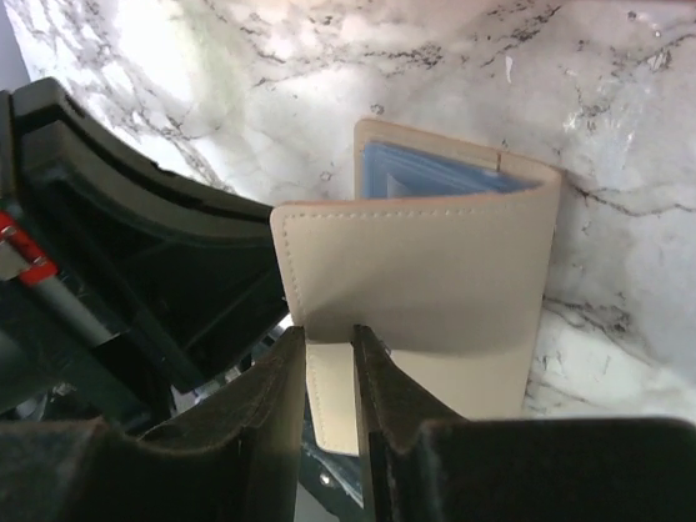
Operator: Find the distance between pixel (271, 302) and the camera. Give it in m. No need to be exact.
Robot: 0.19 m
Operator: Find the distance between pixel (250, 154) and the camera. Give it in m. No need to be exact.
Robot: 0.24 m
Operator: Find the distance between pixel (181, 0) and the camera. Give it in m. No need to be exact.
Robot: 0.23 m
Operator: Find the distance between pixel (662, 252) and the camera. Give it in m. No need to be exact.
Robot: 0.12 m
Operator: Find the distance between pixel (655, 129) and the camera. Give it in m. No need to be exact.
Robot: 0.11 m
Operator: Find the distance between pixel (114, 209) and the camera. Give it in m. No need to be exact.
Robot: 0.12 m
